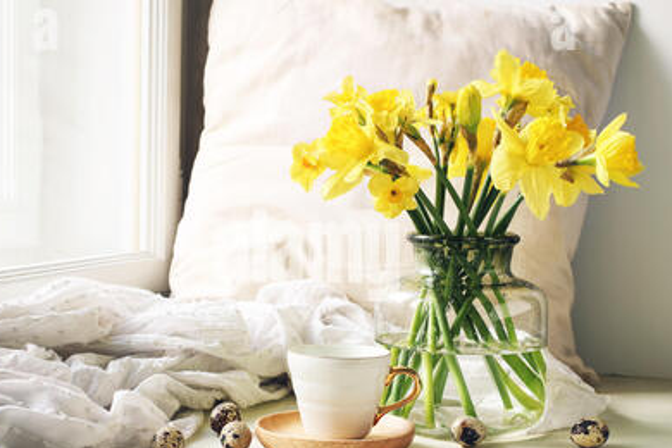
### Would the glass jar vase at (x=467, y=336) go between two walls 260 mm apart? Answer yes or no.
yes

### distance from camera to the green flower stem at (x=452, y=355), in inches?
48.0 in

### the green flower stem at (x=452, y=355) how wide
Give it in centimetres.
1.0 cm

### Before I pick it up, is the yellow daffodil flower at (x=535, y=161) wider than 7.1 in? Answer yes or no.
no

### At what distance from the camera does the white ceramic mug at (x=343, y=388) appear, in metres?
1.144 m

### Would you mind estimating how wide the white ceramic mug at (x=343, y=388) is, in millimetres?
104 mm

